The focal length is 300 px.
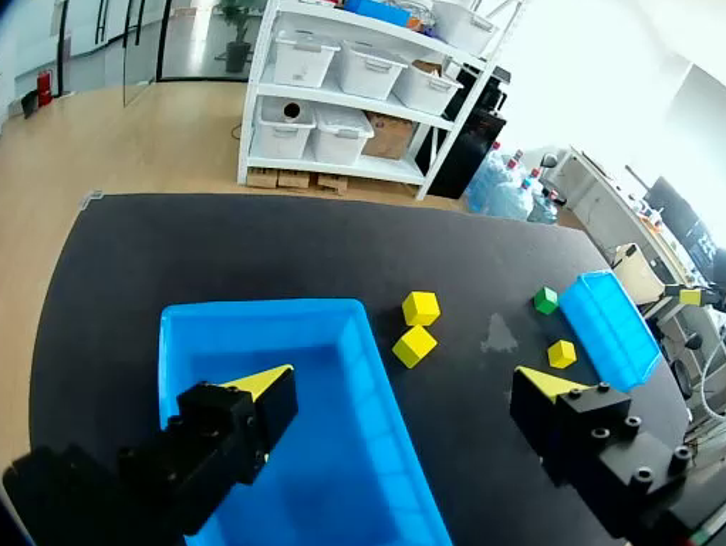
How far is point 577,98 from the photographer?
76.84 inches

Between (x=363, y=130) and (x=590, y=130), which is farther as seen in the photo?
(x=590, y=130)

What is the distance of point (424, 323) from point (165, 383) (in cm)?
27.4

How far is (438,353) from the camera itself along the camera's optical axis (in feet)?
1.079

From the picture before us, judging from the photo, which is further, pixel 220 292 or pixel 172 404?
pixel 220 292

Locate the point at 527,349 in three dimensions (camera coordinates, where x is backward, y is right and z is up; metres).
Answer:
(-0.370, 0.231, -0.112)

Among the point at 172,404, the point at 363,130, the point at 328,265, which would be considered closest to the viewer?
the point at 172,404

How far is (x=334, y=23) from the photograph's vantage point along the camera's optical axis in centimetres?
123.3

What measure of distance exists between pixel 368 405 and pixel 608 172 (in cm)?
324.8

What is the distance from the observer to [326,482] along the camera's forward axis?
0.210m

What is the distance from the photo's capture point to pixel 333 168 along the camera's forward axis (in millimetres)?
1538

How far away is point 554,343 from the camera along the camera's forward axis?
39.3 centimetres

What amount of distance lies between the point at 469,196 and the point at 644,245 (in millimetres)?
2013

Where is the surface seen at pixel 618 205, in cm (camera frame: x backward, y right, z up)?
(-216.8, 258.4, 68.1)

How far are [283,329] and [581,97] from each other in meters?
3.242

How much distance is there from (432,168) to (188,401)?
1.812 meters

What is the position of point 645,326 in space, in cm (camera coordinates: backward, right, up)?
(-38.5, 55.0, -11.6)

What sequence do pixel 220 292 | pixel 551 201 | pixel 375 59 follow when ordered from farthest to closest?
pixel 551 201 > pixel 375 59 > pixel 220 292

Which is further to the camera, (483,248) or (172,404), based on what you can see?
(483,248)

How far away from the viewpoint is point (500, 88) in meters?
1.421

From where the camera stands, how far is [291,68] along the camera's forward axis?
107.6cm

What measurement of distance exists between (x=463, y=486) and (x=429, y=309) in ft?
0.666

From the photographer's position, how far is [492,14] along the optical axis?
1.176 meters
